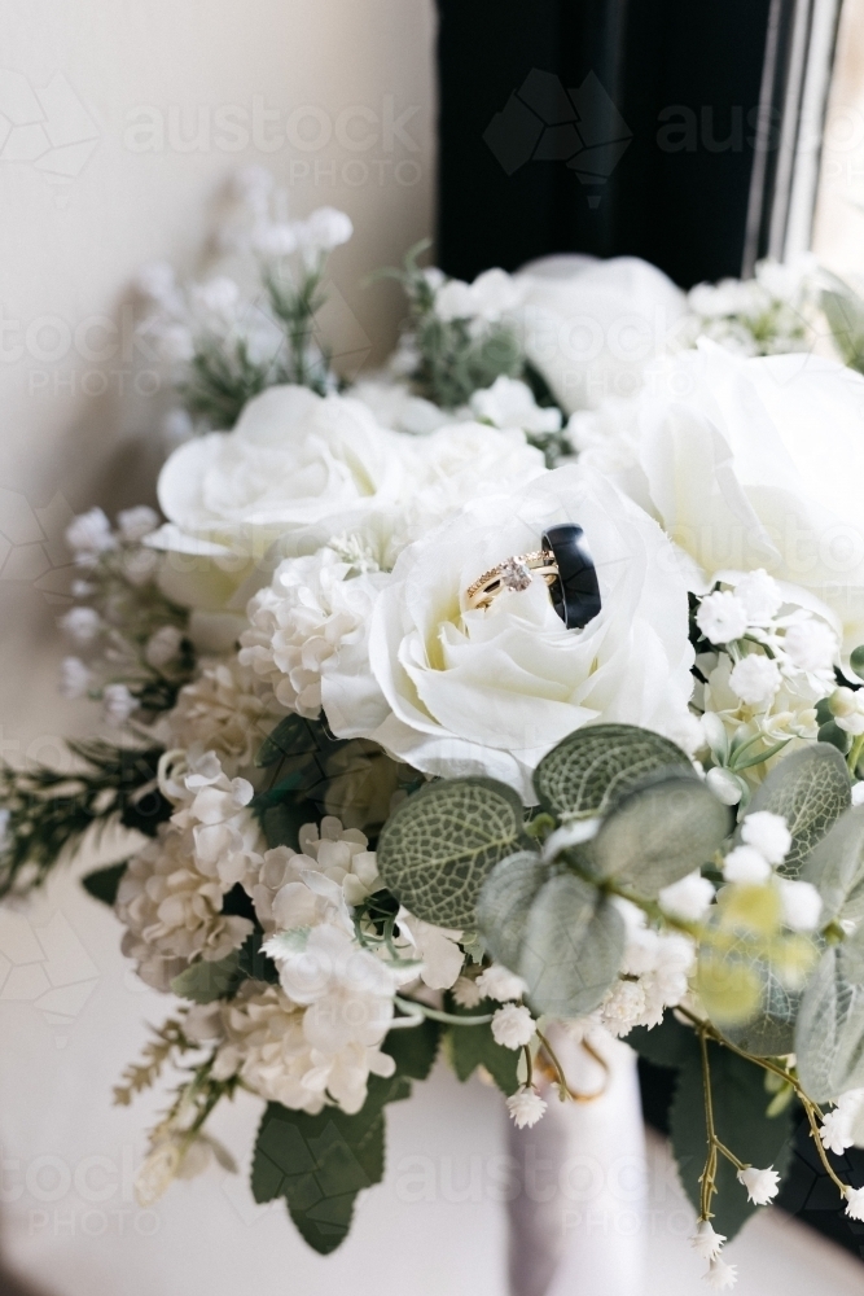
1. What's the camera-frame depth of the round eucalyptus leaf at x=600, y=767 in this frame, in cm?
27.7 cm
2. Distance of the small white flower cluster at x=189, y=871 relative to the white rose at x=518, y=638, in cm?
10.9 cm
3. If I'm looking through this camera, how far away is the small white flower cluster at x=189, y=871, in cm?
34.8 cm
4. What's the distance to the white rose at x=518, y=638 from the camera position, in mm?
298 mm
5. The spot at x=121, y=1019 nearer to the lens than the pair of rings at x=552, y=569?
Nope
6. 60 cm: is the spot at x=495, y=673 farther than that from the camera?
Nope
